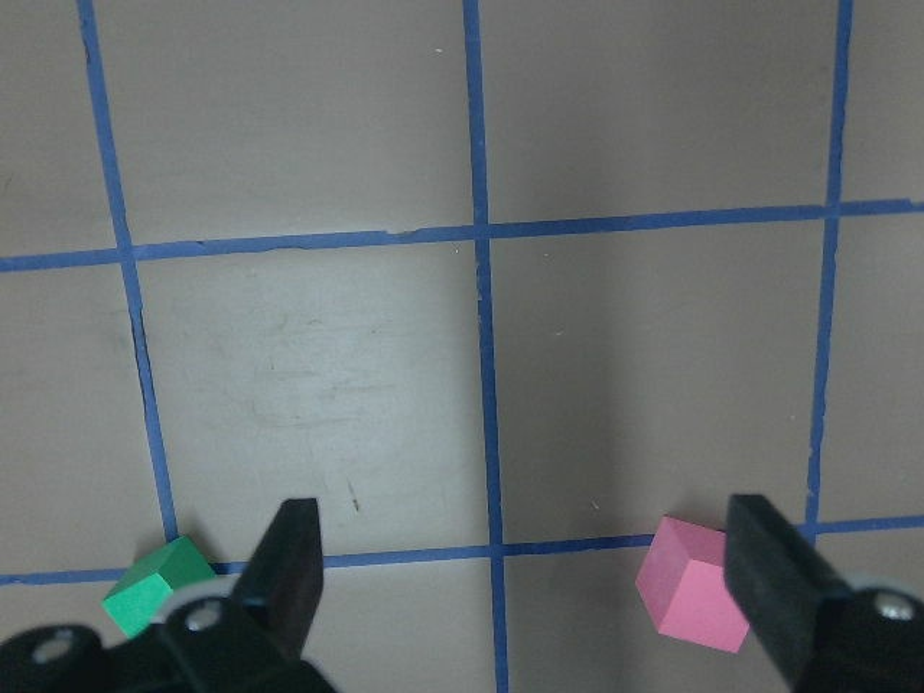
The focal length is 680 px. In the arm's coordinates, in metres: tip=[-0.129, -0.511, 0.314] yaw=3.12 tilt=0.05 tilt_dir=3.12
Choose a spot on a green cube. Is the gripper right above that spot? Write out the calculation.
Green cube: pixel (175, 566)
Going straight down, the gripper lands at: (479, 307)
Error right in the image ≈ -0.218 m
Error up in the image ≈ -0.174 m
Image right, in the arm's axes = (cos(yaw), sin(yaw)) = (cos(3.12), sin(3.12)) = (-1.000, 0.022)
Image up, in the arm's axes = (-sin(yaw), cos(yaw)) = (-0.022, -1.000)
Move = error right × image right + error up × image up = -0.218 × (-1.000, 0.022) + (-0.174) × (-0.022, -1.000) = (0.222, 0.169) m
Target = tip + move = (-0.129, -0.511) + (0.222, 0.169) = (0.093, -0.342) m
Distance to move = √(0.222² + 0.169²) = 0.279 m
Lined up (within 0.02 m)? 0.279 ≥ 0.02, so no
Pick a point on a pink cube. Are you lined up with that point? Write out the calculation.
Pink cube: pixel (690, 607)
Going straight down, the gripper lands at: (479, 307)
Error right in the image ≈ 0.137 m
Error up in the image ≈ -0.200 m
Image right, in the arm's axes = (cos(yaw), sin(yaw)) = (cos(3.12), sin(3.12)) = (-1.000, 0.022)
Image up, in the arm's axes = (-sin(yaw), cos(yaw)) = (-0.022, -1.000)
Move = error right × image right + error up × image up = 0.137 × (-1.000, 0.022) + (-0.200) × (-0.022, -1.000) = (-0.133, 0.203) m
Target = tip + move = (-0.129, -0.511) + (-0.133, 0.203) = (-0.262, -0.308) m
Distance to move = √((-0.133)² + 0.203²) = 0.243 m
Lined up (within 0.02 m)? 0.243 ≥ 0.02, so no
